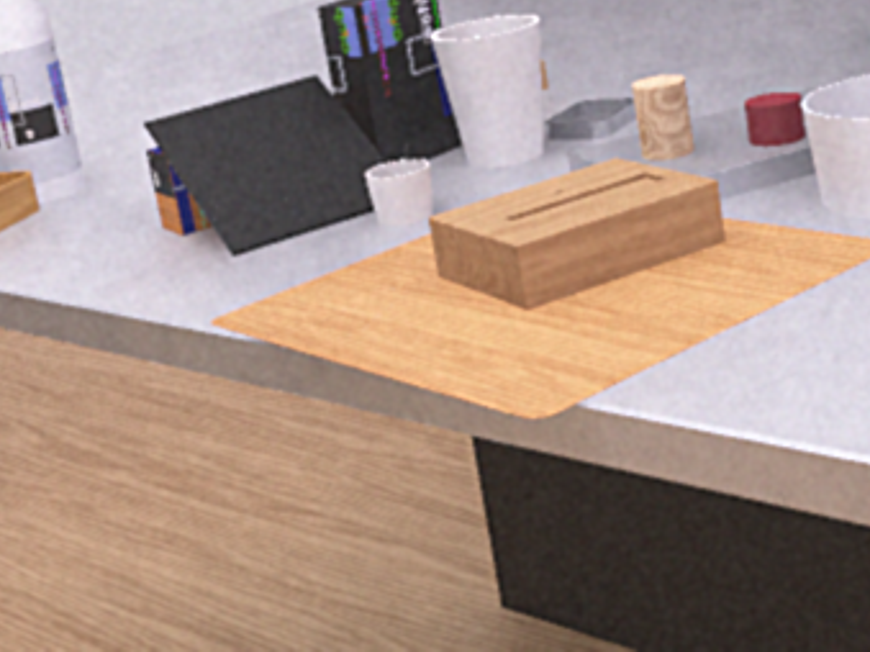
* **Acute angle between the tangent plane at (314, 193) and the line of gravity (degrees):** 56
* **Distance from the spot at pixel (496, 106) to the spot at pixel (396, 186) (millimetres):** 124
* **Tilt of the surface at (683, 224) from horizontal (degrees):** 90
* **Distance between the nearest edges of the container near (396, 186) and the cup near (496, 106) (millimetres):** 82
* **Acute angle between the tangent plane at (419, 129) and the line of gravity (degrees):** 0
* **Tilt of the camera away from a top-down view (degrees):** 71
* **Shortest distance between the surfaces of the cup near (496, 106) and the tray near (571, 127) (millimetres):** 15
